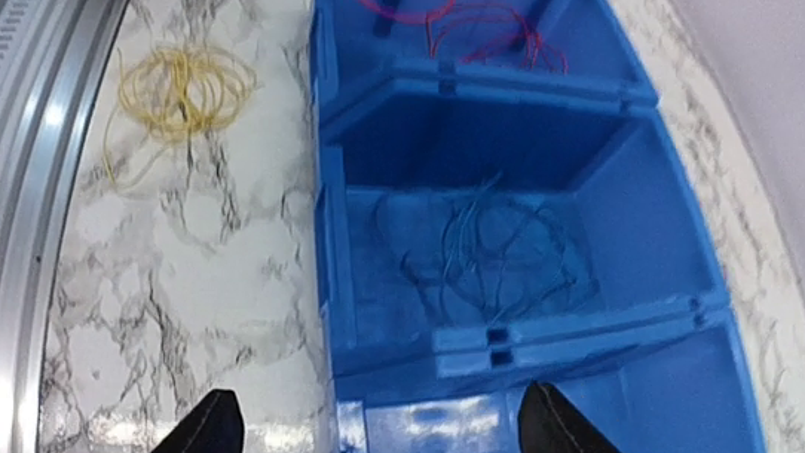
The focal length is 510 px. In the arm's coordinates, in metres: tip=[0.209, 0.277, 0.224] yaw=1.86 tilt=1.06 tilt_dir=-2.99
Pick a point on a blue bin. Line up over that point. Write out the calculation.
Blue bin: at (669, 398)
Spot straight below the gripper: (291, 442)
Offset right in the image ≈ 0.243 m
Offset up in the image ≈ 0.010 m
Image right, in the arm's axes = (cos(yaw), sin(yaw)) = (cos(1.86), sin(1.86)) = (-0.285, 0.958)
Image up, in the arm's axes = (-sin(yaw), cos(yaw)) = (-0.958, -0.285)
Move = offset right × image right + offset up × image up = 0.243 × (-0.285, 0.958) + 0.010 × (-0.958, -0.285) = (-0.079, 0.230) m
New position = tip + move = (0.209, 0.277) + (-0.079, 0.230) = (0.130, 0.507) m
Distance to move = √((-0.079)² + 0.230²) = 0.243 m
Lined up before the move (within 0.02 m)? 0.243 ≥ 0.02, so no
